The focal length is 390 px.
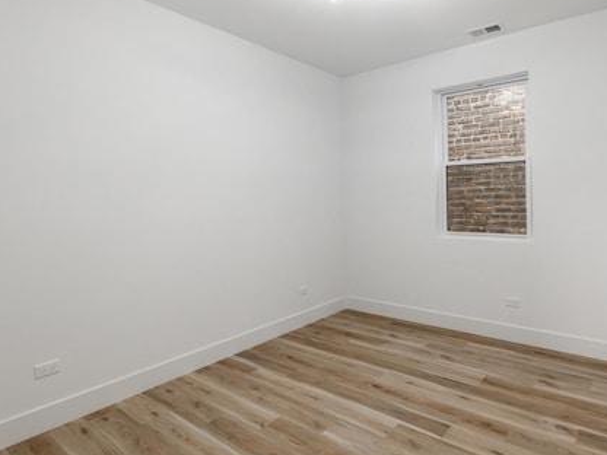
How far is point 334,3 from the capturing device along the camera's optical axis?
295cm

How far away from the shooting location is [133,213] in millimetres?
3074

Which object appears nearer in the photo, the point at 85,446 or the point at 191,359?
the point at 85,446

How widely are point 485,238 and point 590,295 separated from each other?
985mm

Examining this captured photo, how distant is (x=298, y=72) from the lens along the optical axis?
4.27 m

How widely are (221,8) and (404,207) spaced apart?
2.66 metres

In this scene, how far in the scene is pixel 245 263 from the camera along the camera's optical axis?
151 inches

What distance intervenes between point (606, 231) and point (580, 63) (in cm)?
143

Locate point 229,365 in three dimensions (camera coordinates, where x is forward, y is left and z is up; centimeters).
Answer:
(353, 60, -115)

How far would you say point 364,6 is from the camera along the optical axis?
298 centimetres

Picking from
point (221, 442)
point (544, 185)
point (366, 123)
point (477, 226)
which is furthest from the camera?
point (366, 123)

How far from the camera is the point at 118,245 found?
9.86 feet

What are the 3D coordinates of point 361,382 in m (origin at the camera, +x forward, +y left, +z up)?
(3.03, -0.45, -1.16)

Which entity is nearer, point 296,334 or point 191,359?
point 191,359

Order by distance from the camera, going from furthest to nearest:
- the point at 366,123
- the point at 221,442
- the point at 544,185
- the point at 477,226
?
1. the point at 366,123
2. the point at 477,226
3. the point at 544,185
4. the point at 221,442

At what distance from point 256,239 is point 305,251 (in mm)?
725

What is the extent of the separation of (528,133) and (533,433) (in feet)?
8.02

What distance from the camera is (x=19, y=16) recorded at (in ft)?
8.19

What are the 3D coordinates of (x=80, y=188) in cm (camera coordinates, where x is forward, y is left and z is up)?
(280, 147, 27)

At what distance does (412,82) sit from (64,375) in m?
3.96

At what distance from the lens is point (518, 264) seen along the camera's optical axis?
3484 mm

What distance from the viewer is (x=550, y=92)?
315cm

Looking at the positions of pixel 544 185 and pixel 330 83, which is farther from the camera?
pixel 330 83
